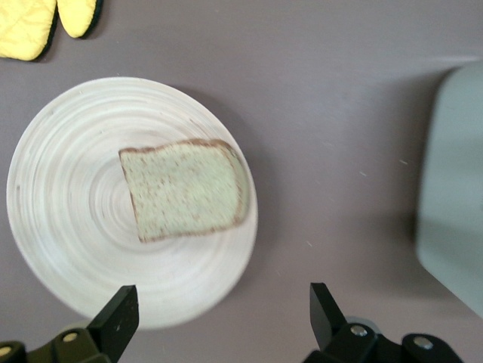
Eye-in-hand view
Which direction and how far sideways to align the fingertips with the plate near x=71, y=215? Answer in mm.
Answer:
left: 209
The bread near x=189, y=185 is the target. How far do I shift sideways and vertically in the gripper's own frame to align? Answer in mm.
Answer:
left: 49 and up: 37
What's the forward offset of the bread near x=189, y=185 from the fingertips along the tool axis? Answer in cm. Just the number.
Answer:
17.2
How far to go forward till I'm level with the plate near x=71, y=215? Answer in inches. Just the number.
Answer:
8.4
